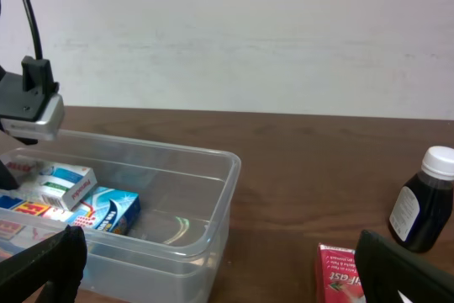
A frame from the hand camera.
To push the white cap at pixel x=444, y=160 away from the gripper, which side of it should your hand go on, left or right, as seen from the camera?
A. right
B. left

B.

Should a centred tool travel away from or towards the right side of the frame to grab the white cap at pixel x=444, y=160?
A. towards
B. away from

A.

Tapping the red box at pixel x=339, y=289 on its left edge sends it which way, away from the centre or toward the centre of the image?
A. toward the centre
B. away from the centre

B.

